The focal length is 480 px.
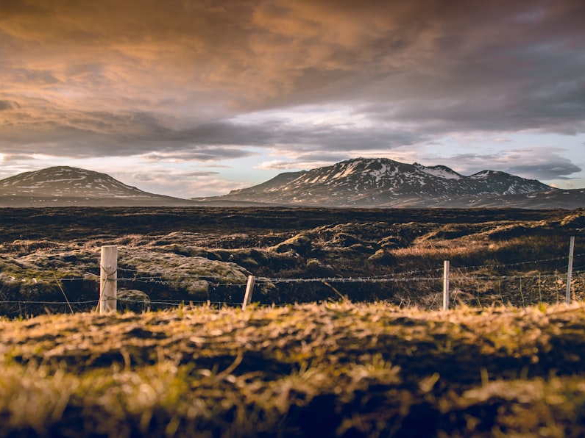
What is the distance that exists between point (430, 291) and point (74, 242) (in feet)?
86.4

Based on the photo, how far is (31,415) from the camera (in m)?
2.99

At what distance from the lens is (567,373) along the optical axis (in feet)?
12.3

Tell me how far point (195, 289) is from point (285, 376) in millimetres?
13315

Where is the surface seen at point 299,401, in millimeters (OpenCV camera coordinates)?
(53, 1285, 3347)

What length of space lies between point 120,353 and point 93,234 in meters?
40.3

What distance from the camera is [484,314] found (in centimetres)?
582

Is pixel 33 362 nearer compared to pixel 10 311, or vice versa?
pixel 33 362

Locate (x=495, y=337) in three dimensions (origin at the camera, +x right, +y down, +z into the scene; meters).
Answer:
(1.89, 1.10, 4.37)

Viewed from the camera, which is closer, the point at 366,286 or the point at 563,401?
the point at 563,401

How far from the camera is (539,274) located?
21.0 metres

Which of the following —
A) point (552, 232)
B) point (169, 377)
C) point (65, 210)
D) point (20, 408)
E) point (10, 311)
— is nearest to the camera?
point (20, 408)

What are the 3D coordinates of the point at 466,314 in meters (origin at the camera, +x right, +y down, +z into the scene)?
(2.24, 1.23, 6.06)

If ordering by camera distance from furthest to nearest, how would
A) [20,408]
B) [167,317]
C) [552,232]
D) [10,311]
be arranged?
[552,232] > [10,311] > [167,317] > [20,408]

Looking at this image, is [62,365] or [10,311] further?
[10,311]

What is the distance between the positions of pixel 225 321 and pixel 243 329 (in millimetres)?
564

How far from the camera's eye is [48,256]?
1889cm

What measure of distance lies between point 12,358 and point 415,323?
3.89 metres

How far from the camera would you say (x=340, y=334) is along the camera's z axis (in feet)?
15.1

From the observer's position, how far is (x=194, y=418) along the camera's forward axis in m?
3.10

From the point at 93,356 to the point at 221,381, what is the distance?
135 cm

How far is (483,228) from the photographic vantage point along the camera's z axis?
38.6 m

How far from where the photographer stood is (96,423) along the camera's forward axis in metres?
3.03
